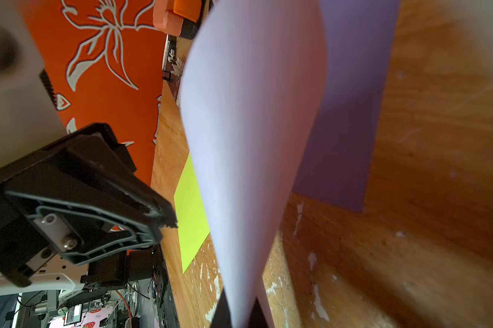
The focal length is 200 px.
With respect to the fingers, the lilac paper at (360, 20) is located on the right.
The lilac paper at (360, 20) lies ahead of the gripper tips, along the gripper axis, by 0.067 m.
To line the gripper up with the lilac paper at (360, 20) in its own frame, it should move 0.064 m right and 0.108 m up.
